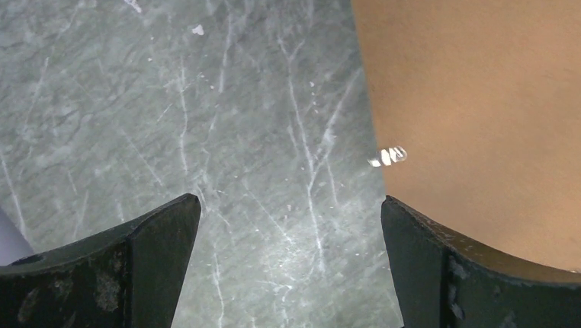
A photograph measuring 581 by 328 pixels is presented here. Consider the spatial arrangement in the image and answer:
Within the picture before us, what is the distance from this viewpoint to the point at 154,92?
374 mm

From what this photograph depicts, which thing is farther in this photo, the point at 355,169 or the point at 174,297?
the point at 355,169

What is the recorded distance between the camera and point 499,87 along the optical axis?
6.79 inches

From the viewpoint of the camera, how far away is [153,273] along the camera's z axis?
10.5cm

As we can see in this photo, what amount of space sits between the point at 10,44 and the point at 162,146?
0.651ft

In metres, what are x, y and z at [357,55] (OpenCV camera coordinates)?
(0.073, -0.118, 0.354)

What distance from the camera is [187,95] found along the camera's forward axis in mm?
373

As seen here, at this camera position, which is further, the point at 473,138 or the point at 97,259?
the point at 473,138

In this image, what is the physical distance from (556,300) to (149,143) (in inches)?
15.67

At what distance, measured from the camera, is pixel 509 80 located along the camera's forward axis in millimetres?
170

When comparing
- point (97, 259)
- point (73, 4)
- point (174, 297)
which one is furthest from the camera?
point (73, 4)

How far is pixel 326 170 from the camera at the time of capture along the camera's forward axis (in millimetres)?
381

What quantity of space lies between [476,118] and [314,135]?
8.17 inches

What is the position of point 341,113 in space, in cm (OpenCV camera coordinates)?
(5.7, -5.6, 36.7)

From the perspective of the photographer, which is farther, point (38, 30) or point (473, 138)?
point (38, 30)

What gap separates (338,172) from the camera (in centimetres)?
38.0

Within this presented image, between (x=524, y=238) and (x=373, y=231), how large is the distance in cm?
20.6

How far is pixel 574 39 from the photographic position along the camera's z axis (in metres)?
0.15

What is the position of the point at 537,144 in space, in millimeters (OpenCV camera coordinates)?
(136, -11, 175)

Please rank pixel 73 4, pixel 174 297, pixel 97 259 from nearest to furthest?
pixel 97 259 → pixel 174 297 → pixel 73 4

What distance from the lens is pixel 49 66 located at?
37.5cm

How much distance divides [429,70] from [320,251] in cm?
27.5

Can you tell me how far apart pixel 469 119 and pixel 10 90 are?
471 mm
